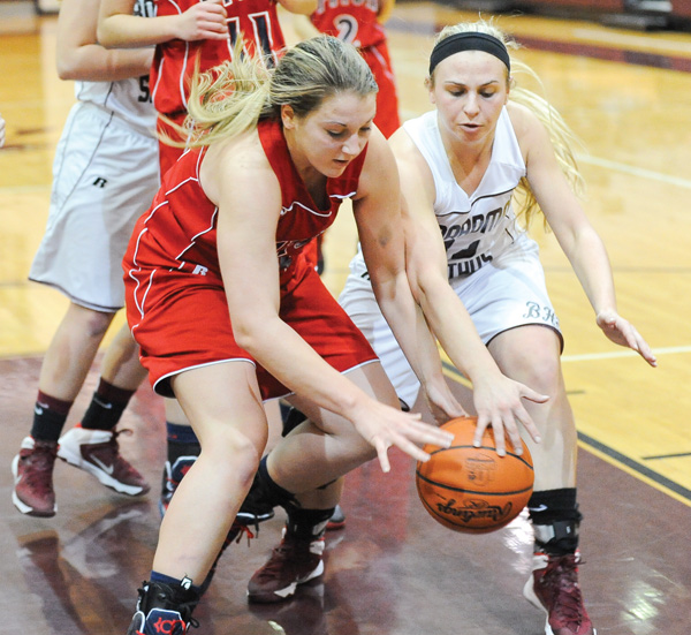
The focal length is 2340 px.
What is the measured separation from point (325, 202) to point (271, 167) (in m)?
0.42

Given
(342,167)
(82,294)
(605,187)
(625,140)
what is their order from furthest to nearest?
(625,140), (605,187), (82,294), (342,167)

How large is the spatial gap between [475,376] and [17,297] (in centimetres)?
592

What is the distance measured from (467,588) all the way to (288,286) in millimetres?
892

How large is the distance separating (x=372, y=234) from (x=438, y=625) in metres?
0.94

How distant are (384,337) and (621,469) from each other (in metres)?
1.12

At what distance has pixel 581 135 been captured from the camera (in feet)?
59.8

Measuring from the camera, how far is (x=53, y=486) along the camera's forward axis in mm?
7082

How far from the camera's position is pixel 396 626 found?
5.55m

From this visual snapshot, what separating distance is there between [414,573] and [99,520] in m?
1.08

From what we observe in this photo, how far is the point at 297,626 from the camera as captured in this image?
18.3 ft

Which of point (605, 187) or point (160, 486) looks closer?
point (160, 486)

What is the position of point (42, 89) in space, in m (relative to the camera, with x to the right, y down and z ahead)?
(-2.93, -2.20, 22.53)

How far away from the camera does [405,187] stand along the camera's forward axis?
231 inches

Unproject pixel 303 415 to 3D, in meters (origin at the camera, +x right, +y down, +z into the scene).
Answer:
(-0.11, 0.27, 6.34)

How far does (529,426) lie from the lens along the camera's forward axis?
16.8 ft

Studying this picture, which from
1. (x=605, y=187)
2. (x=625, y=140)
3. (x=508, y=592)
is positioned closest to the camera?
(x=508, y=592)

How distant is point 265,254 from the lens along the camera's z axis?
4926 mm

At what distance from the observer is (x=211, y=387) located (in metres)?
5.08

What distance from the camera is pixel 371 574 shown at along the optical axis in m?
6.07

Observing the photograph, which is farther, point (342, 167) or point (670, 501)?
point (670, 501)

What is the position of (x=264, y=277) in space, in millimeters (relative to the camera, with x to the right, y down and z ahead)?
(-171, -85, 4918)

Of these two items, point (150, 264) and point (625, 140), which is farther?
point (625, 140)
